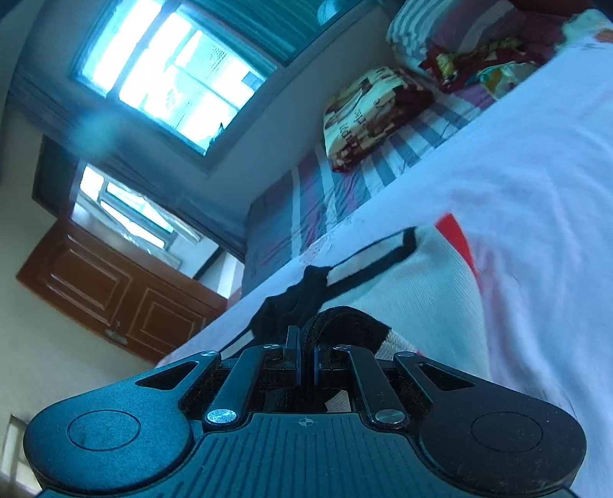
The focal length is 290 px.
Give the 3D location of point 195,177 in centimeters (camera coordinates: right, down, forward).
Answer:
(-78.5, -60.9, 181.9)

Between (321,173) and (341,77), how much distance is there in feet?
2.209

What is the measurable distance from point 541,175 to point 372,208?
0.760 feet

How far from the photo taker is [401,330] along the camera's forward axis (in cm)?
23.7

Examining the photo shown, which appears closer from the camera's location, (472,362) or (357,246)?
(472,362)

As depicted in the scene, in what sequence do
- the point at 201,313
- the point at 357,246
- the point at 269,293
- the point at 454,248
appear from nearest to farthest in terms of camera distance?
the point at 454,248 → the point at 357,246 → the point at 269,293 → the point at 201,313

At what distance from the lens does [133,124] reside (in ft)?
4.927

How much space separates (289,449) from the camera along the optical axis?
0.047 m

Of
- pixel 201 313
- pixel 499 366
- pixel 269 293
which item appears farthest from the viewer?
pixel 201 313

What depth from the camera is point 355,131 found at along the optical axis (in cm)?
102.3

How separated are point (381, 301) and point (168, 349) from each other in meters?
2.389

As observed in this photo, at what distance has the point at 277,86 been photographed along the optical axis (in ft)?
4.849

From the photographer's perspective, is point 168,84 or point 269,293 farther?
point 168,84

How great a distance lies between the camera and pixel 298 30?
1.393 meters

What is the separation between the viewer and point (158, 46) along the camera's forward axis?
1.293m

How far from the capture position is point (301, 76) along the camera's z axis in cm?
141.5

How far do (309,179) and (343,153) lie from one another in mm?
355

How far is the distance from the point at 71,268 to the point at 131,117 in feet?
4.430

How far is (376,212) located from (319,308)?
0.149 metres

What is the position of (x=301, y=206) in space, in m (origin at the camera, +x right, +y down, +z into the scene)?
(-0.032, -0.275, 1.323)

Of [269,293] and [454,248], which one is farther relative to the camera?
[269,293]

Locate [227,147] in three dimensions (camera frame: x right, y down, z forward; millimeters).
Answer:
(-538, -780, 1729)

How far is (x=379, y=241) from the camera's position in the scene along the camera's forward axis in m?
0.329
